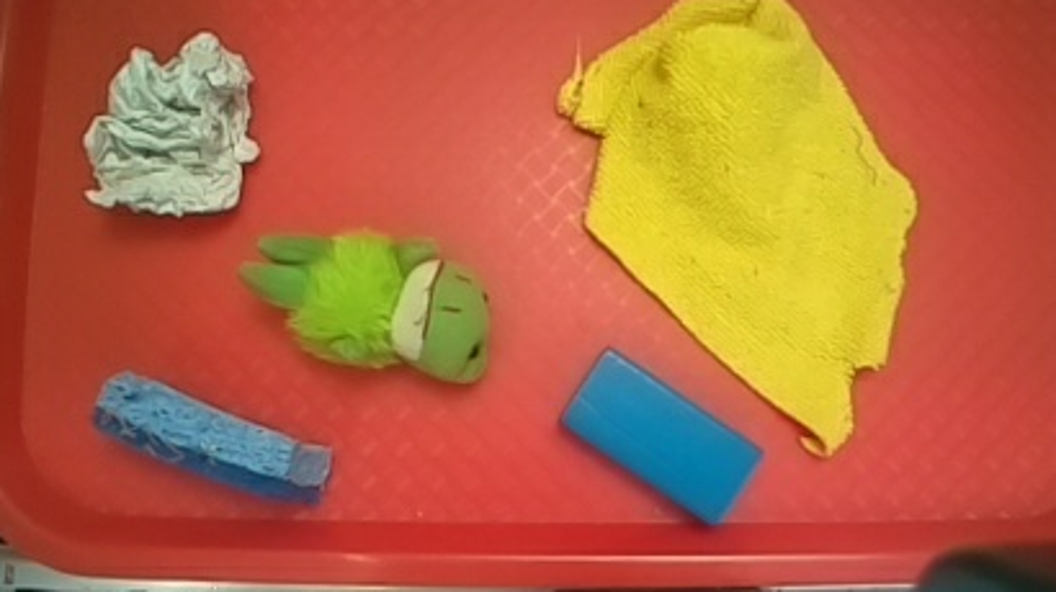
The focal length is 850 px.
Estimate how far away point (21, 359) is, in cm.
28.1
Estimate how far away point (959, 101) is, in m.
0.293
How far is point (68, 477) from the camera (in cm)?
27.9
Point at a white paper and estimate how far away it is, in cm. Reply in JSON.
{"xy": [171, 132], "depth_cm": 27.8}
